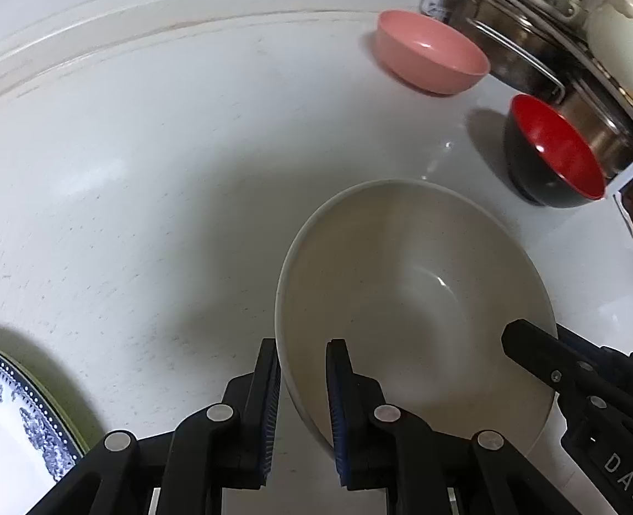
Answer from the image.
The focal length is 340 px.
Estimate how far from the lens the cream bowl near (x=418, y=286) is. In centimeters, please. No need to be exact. It's about 17 centimeters away.
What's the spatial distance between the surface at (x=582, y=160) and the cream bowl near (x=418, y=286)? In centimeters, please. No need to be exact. Roughly 26 centimeters.
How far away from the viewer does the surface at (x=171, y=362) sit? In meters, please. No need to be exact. Around 0.16 meters.
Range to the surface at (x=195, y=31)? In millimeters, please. 298 millimeters, roughly.
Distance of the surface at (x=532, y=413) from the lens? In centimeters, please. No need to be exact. It's roughly 11 centimeters from the lens.
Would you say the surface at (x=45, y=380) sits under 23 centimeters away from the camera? Yep.
